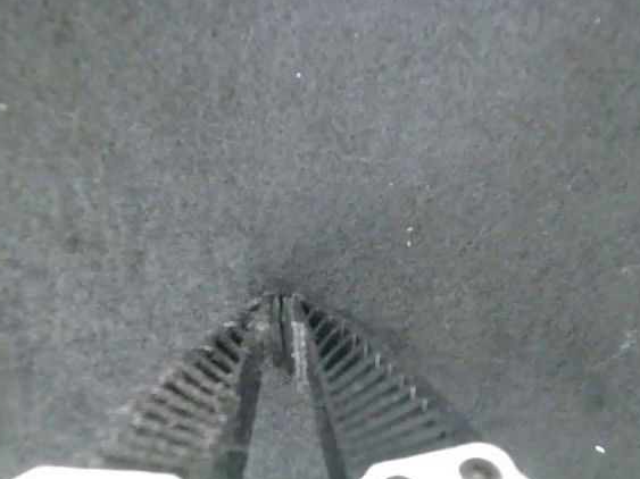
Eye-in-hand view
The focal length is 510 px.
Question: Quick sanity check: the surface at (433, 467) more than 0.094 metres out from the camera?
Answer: no

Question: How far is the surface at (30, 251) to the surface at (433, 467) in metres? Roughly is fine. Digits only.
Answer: 0.09

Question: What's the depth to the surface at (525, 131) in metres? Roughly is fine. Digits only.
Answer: 0.11

